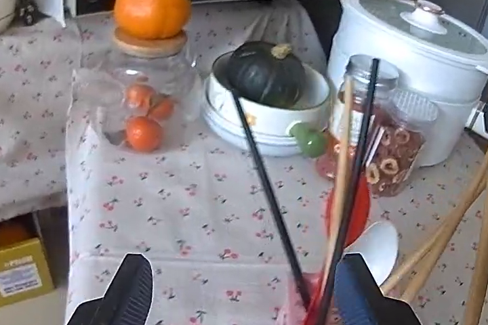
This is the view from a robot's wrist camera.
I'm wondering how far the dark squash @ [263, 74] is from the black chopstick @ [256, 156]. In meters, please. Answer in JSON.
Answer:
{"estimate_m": 0.096}
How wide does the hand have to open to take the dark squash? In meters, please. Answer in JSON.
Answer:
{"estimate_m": 0.098}
